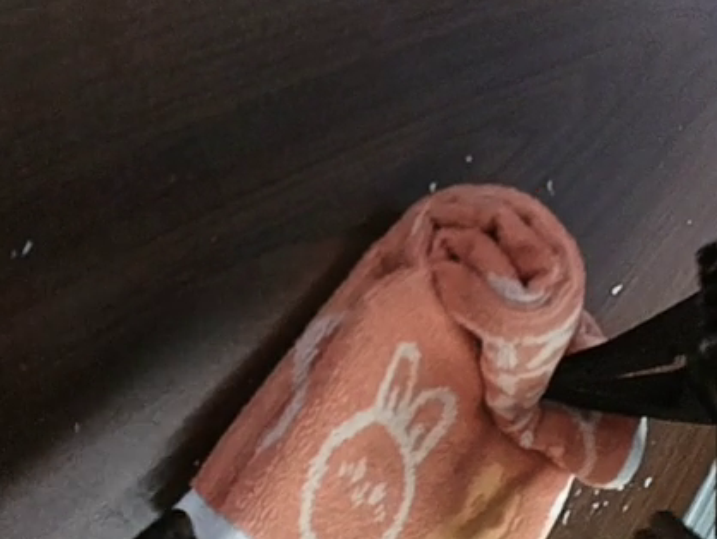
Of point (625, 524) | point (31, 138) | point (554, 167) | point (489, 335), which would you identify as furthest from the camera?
point (625, 524)

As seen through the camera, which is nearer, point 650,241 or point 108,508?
point 108,508

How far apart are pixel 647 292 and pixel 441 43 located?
0.576ft

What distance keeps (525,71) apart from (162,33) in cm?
15.3

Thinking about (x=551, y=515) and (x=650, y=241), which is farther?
(x=650, y=241)

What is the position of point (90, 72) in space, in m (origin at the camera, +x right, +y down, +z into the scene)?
(-0.070, -0.050, 0.133)

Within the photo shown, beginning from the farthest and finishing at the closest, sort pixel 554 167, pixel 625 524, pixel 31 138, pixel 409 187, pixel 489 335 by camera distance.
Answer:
pixel 625 524
pixel 554 167
pixel 409 187
pixel 489 335
pixel 31 138

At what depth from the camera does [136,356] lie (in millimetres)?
140

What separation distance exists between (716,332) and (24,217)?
0.149 m

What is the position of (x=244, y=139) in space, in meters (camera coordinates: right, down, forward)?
(-0.033, -0.036, 0.158)

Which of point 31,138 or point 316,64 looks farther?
point 316,64

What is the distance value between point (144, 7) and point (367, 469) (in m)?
0.142

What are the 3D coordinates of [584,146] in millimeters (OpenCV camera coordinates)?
(105, -57, 250)

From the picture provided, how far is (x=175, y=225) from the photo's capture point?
147 millimetres

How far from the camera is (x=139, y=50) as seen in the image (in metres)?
0.141

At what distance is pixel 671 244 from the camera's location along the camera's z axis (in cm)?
30.0

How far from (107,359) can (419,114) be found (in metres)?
0.128

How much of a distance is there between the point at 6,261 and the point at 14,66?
0.048 metres

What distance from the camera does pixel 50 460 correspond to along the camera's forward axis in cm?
12.6

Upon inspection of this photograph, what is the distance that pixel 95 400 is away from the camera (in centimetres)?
13.3

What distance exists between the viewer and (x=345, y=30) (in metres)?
0.178

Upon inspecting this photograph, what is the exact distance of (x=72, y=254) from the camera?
0.132 metres

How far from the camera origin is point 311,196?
6.71 inches
